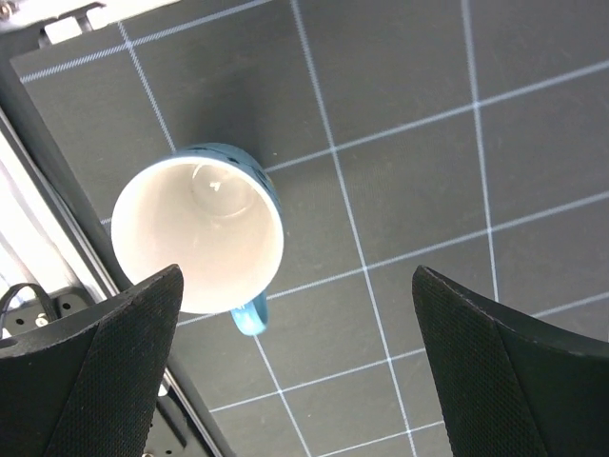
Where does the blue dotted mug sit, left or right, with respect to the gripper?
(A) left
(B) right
(A)
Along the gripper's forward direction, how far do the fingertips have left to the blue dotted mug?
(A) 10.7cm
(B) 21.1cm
(A)
